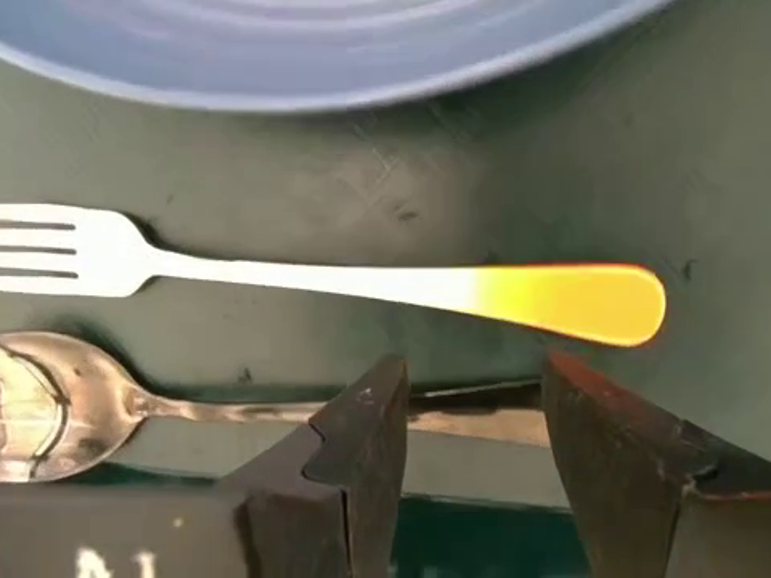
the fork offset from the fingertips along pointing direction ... 4 centimetres
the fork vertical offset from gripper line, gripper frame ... up by 2 centimetres
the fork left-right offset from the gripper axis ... left by 10 centimetres
